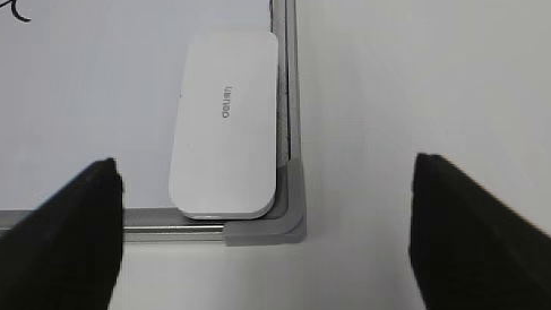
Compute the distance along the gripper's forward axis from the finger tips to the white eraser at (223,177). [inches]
The forward distance from the fingertips along the gripper's pointing direction to the white eraser at (223,177) is 7 in.
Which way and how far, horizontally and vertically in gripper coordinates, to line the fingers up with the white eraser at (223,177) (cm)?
The in-plane displacement from the gripper axis to the white eraser at (223,177) amounts to 2 cm to the left and 12 cm down.
